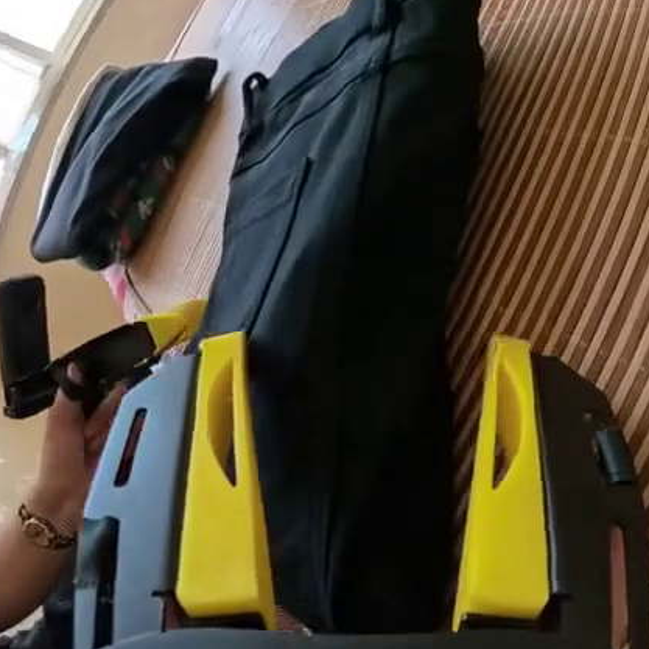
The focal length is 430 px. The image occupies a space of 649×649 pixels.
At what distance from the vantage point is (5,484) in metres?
1.04

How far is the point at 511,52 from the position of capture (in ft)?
0.69

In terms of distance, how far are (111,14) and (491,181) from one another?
182.7cm

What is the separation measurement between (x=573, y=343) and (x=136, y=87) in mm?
690

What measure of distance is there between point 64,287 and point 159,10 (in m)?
1.15

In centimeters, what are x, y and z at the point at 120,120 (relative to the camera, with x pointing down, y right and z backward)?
(-29.1, -29.4, -55.5)

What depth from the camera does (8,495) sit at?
100.6 cm

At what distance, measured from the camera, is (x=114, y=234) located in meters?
0.61

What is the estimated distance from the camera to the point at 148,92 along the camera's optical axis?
0.55 meters

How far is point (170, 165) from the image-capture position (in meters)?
0.63

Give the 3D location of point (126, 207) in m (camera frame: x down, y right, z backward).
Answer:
(-0.177, -0.300, -0.615)

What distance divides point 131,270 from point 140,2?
141.0 cm

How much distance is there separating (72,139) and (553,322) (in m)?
0.90

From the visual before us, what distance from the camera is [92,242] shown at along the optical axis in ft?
1.93

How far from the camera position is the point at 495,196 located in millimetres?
192

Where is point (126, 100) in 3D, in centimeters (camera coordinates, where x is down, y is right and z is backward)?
(-33.6, -30.1, -57.7)

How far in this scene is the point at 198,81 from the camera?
1.899 feet
